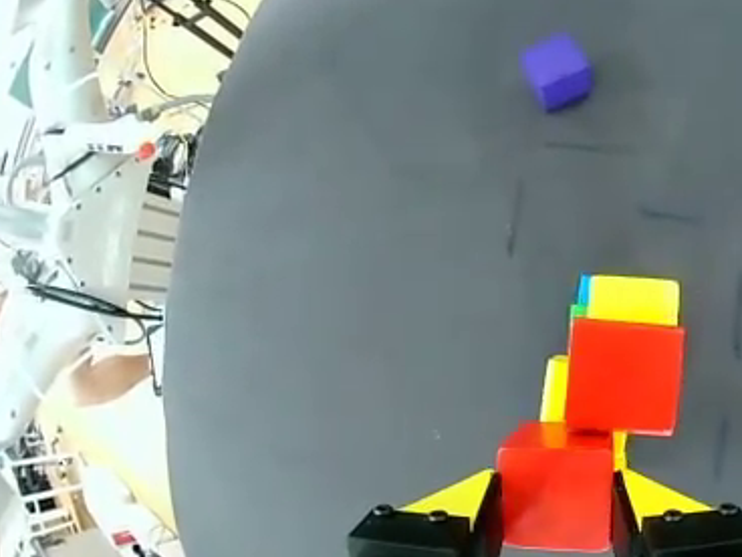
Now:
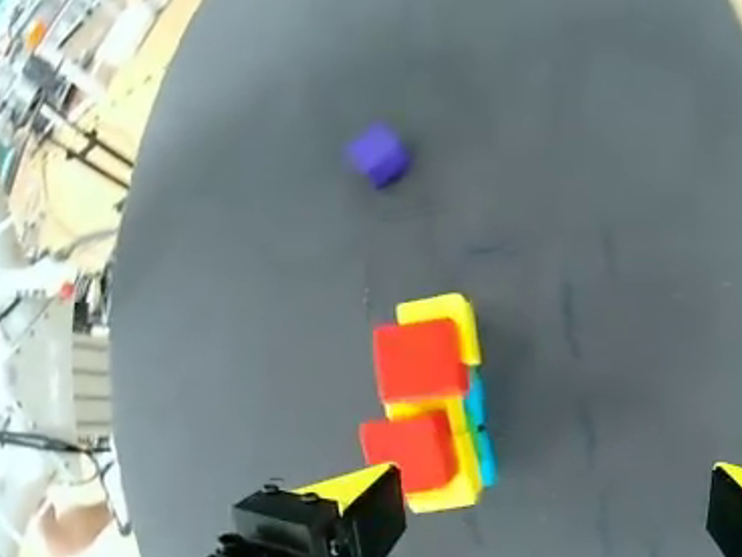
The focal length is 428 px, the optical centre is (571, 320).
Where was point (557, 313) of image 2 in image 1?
[725, 307]
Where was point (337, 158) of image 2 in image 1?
[500, 65]
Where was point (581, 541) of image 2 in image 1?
hidden
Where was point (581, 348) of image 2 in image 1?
[740, 352]
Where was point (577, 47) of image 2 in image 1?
out of view
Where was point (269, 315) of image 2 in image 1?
[380, 223]
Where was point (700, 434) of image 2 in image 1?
out of view
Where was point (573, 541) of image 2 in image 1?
hidden
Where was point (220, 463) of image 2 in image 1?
[282, 374]
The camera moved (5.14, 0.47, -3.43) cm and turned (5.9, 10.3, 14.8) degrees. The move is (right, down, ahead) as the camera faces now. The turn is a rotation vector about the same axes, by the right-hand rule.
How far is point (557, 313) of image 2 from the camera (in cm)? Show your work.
Same point in image 1: (725, 307)
Lens distortion: too large to triangulate
Depth: about 27.4 cm
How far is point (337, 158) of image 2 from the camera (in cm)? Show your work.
Same point in image 1: (500, 65)
Lens distortion: too large to triangulate
Depth: about 27.7 cm
